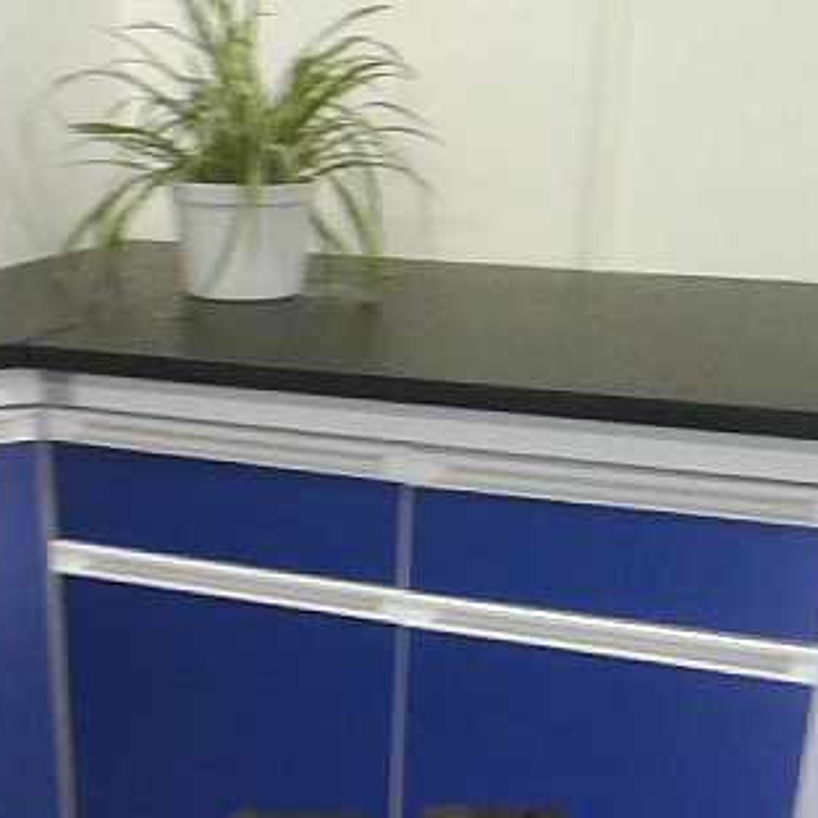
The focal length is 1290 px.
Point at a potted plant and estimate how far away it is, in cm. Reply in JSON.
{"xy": [271, 169], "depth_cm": 145.9}
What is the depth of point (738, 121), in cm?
169.8
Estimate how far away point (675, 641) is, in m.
1.205
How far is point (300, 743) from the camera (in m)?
1.371
